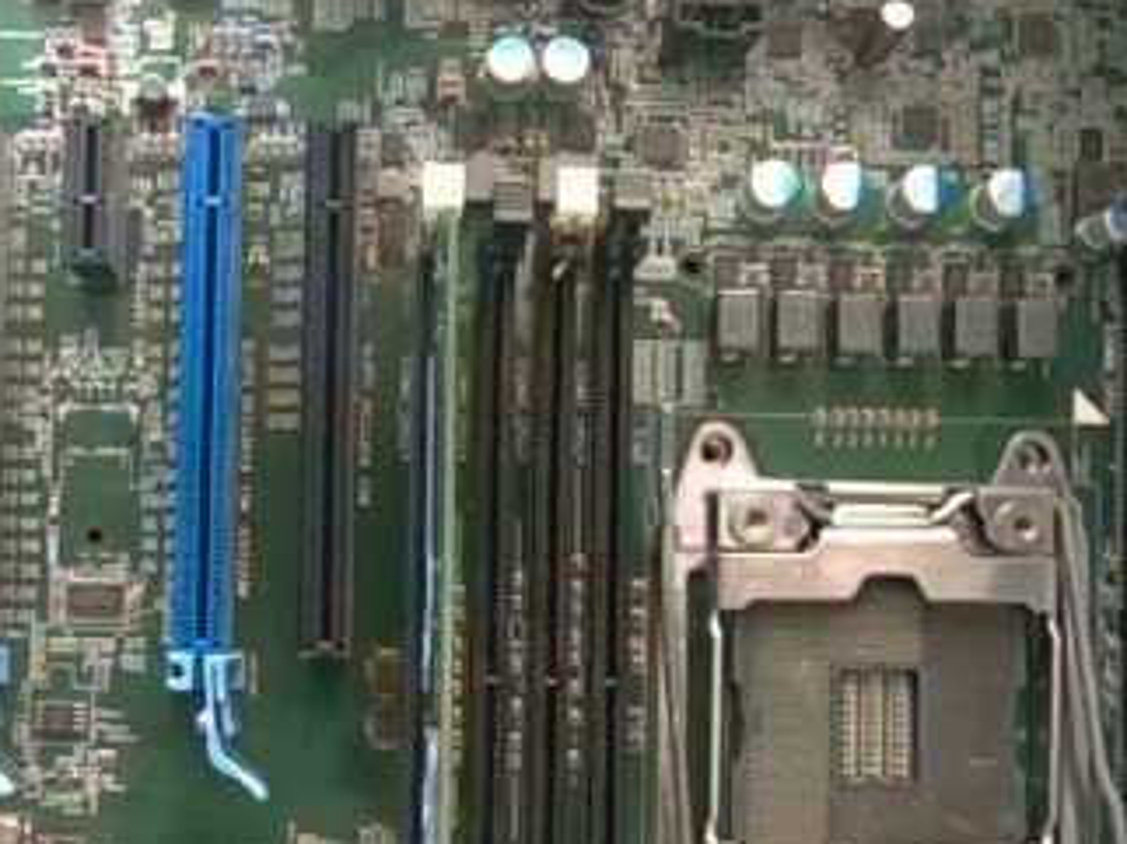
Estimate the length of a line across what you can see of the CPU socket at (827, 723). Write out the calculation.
True size ≈ 7.7 cm
Endpoints: (656, 723), (1086, 723)
Size in the image = 1086 − 656 = 430 px
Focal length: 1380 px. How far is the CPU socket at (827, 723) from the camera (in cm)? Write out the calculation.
Distance from the camera = focal length × true size / size in the image = 1380 × 7.7 / 430 = 24.7 cm
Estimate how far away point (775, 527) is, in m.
0.239
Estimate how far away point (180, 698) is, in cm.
24.1
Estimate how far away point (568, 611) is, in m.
0.240
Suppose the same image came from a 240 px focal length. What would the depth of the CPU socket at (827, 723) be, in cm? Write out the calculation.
Distance from the camera = focal length × true size / size in the image = 240 × 7.7 / 430 = 4.3 cm
